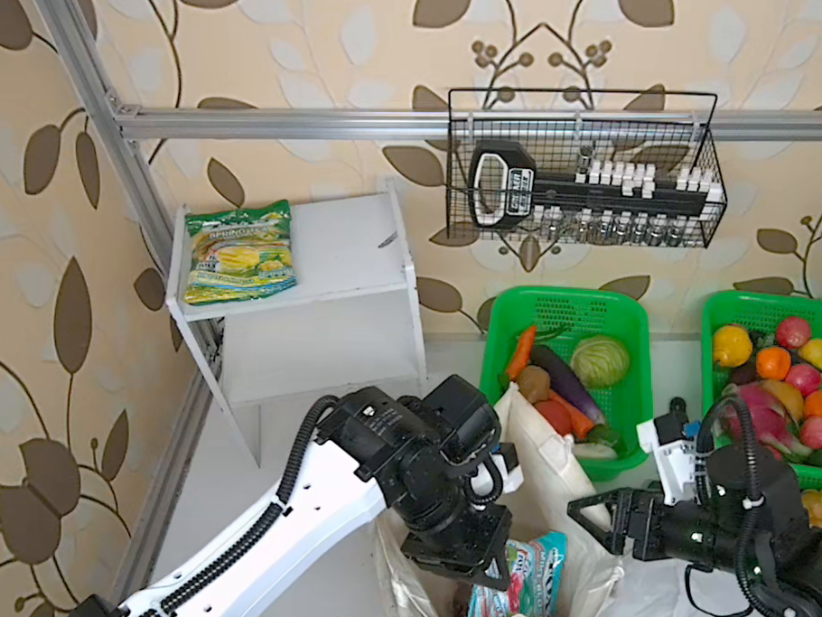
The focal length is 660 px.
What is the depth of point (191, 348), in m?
0.832
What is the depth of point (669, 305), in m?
1.204
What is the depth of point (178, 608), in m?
0.423
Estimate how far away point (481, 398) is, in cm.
58.0
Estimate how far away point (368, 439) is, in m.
0.492
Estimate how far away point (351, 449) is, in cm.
48.7
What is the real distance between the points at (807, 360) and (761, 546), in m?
0.697
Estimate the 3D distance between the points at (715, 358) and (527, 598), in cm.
57.9
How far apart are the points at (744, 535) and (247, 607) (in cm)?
39.0
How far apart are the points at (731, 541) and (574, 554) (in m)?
0.239
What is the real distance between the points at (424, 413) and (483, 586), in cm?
20.2
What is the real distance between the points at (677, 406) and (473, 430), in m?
0.620
